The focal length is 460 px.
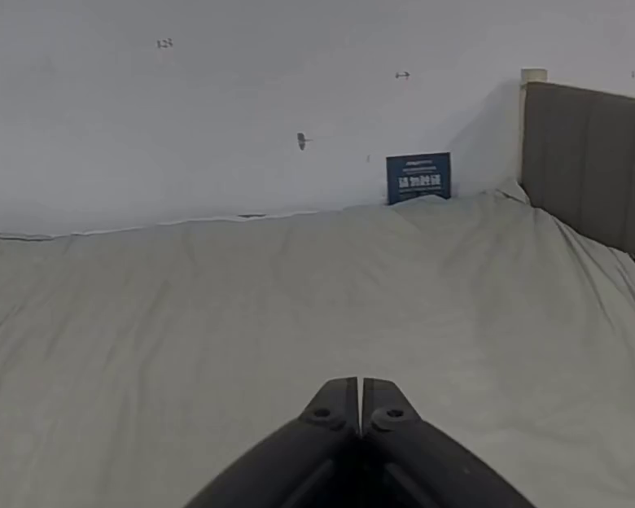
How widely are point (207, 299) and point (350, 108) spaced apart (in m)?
0.633

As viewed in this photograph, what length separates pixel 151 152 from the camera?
1.167m

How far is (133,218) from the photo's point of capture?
123.6 cm

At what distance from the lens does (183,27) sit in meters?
1.041

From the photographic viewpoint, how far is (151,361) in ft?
2.030

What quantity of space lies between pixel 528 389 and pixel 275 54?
94.8cm

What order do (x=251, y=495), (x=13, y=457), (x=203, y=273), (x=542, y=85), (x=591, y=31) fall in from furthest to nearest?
1. (x=591, y=31)
2. (x=542, y=85)
3. (x=203, y=273)
4. (x=13, y=457)
5. (x=251, y=495)

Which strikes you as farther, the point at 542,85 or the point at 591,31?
the point at 591,31

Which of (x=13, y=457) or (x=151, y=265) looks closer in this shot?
(x=13, y=457)

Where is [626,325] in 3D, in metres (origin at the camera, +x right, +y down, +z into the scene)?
(0.417, 0.113, 0.538)

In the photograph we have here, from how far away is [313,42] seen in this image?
106.8 centimetres

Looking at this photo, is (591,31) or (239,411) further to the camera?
(591,31)

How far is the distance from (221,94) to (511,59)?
780 mm

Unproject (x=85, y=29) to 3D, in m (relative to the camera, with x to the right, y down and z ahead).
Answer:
(-0.632, -0.560, 1.028)

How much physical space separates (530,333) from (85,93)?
3.852 ft

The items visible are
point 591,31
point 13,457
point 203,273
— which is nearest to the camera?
point 13,457

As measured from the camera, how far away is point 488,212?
101.8 centimetres

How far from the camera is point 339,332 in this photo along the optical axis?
2.162 ft

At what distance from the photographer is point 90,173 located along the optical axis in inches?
46.58

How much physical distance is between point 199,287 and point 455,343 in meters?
0.458

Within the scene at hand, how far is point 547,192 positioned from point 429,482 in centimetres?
102.9

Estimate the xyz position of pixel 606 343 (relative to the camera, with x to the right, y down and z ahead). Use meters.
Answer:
(0.373, 0.130, 0.525)

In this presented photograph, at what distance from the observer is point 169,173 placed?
1.191m
